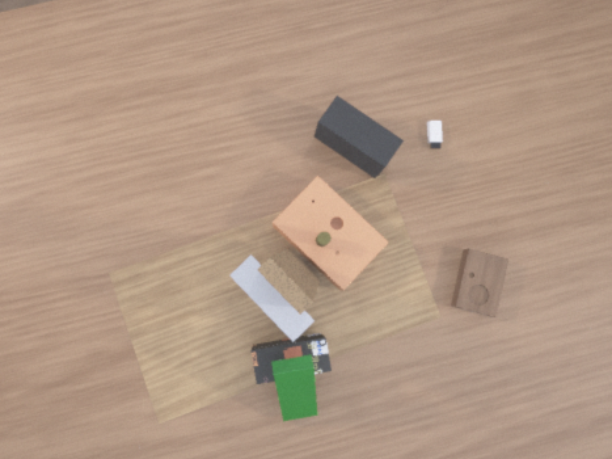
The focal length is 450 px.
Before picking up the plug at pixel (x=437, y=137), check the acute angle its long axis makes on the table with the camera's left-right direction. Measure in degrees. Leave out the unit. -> 88
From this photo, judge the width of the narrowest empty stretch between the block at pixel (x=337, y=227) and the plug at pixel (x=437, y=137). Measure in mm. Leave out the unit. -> 151
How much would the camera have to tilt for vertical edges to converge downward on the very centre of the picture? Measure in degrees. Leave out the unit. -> 9
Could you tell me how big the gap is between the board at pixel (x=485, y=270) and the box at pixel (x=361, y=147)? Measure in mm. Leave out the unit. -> 161
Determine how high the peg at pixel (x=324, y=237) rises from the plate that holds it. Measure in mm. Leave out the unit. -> 29
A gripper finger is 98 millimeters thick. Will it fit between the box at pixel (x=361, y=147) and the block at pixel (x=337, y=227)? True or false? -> false
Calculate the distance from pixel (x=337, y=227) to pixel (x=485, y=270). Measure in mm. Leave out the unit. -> 214
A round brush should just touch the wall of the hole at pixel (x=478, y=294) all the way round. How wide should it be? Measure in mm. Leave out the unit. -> 29
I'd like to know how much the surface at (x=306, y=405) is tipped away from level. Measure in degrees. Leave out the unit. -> 50
